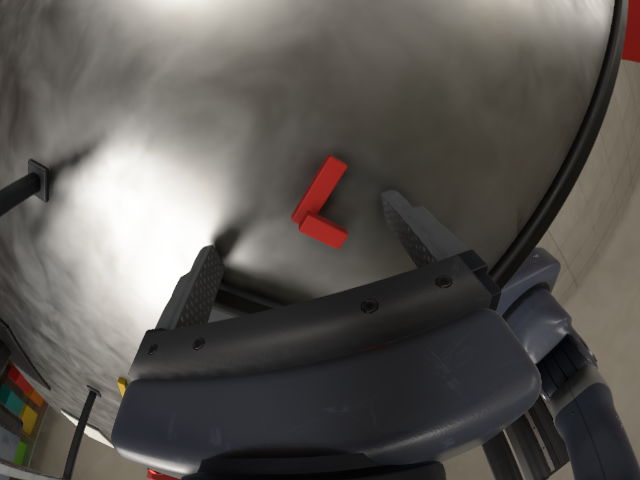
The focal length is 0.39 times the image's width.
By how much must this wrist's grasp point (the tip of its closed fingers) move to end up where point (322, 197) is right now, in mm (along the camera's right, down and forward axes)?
(15, -19, -12)

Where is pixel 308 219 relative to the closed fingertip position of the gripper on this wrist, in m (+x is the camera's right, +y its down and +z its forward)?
(0.008, -0.007, -0.015)

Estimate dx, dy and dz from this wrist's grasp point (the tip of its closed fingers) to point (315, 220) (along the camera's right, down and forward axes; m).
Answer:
(0.011, -0.006, -0.014)

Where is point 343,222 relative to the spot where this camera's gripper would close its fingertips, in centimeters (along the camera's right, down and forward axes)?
(2.9, -0.6, 0.6)

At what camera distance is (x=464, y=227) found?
17.4cm

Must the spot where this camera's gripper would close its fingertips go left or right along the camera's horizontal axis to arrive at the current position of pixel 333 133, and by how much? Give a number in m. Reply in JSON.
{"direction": "right", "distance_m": 0.022}

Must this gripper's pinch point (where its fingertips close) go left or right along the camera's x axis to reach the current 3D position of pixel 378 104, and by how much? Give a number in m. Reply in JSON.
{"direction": "right", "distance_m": 0.047}

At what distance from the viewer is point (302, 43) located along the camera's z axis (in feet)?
0.34

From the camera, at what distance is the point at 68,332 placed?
20.2cm

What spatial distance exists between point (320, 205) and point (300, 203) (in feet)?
0.04

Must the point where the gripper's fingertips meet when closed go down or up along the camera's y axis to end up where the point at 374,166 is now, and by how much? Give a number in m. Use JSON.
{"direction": "up", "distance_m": 0.039}

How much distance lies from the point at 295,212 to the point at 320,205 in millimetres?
15

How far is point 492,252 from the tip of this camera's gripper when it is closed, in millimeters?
176

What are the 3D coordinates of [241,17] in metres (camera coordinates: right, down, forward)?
(-0.042, -0.119, 0.092)

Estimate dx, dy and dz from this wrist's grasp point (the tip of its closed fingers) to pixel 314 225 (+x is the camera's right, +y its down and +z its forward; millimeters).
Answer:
(11, -3, -13)

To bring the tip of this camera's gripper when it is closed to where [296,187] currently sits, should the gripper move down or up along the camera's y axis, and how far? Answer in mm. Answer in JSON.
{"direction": "up", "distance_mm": 26}

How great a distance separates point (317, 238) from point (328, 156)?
0.05 metres

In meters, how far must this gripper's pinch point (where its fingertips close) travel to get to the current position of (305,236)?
0.01

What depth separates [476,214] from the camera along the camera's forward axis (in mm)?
169

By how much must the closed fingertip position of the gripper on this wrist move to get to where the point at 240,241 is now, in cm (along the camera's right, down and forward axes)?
(-3.9, 0.6, 0.6)
